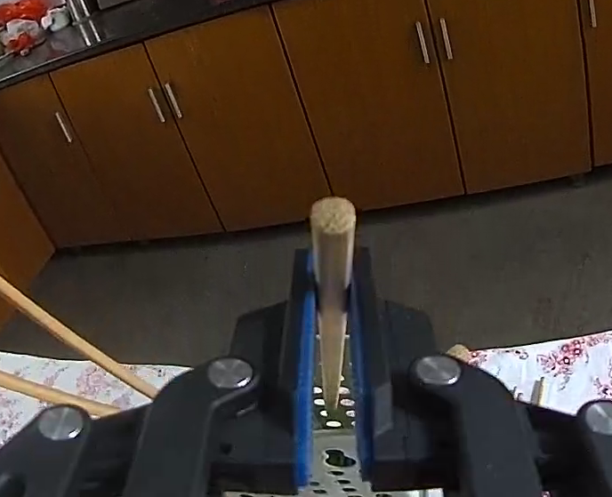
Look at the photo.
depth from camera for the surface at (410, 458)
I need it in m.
0.072
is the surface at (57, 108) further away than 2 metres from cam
no
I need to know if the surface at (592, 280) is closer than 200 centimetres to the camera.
yes
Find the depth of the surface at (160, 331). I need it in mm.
1565
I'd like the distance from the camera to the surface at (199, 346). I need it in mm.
1478
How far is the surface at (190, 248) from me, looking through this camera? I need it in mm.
1853
